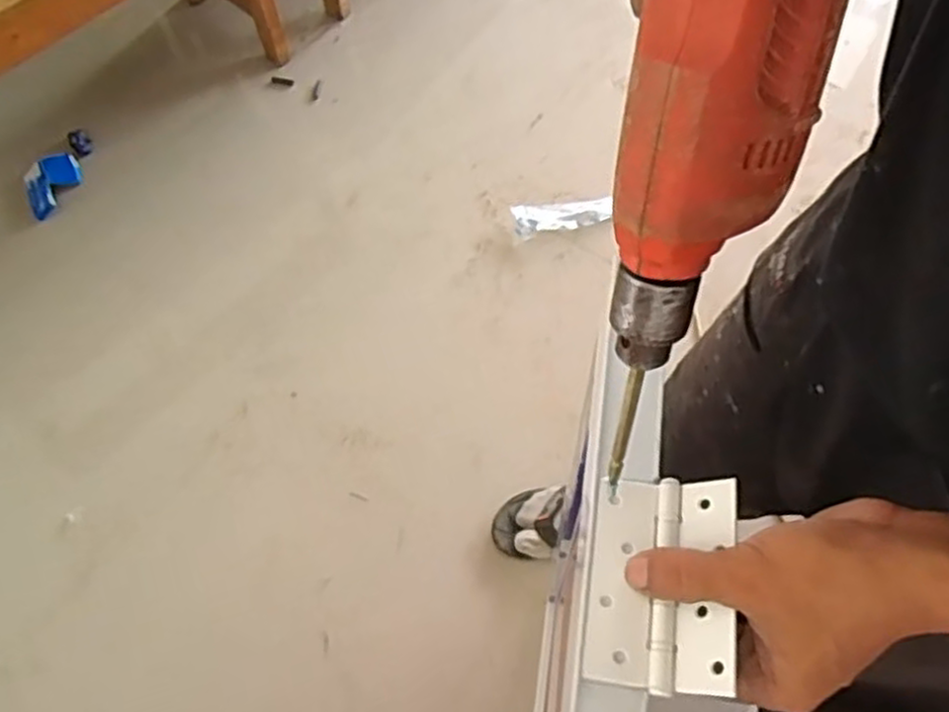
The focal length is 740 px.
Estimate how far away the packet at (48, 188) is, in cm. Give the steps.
Opposite edges: (74, 156), (28, 205)
Real span ≈ 14.3 cm
Span in pixels = √((74 - 28)² + (205 - 156)²) = 67 px
Depth = focal length · real span / span in pixels = 740 · 14.3 / 67 = 157.9 cm
